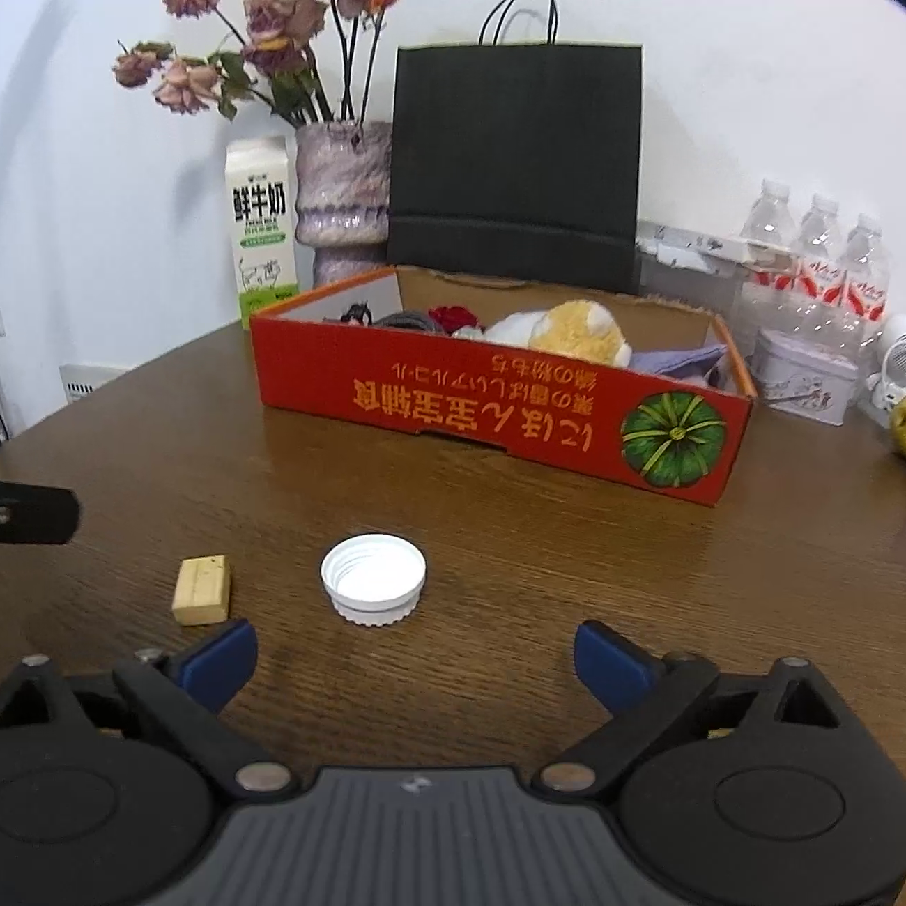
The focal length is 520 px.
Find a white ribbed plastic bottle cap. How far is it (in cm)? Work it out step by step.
Position in the image: (372, 577)
Opposite edges: (323, 580), (424, 580)
Size in pixels = 424 - 323 = 101 px
Actual size ≈ 4.0 cm
Depth = focal length × actual size / size in pixels = 520 × 4.0 / 101 = 20.6 cm
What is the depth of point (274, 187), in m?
0.475
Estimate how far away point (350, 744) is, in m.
0.155
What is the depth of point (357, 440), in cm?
32.6
